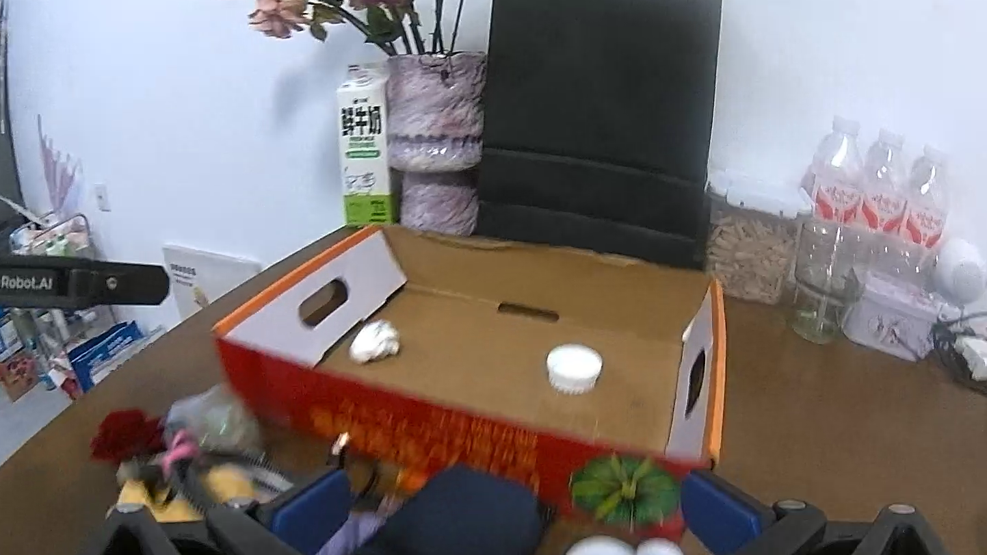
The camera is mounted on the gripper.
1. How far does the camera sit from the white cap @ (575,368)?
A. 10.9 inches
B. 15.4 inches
B. 15.4 inches
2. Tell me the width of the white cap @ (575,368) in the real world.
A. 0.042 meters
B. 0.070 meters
A. 0.042 meters
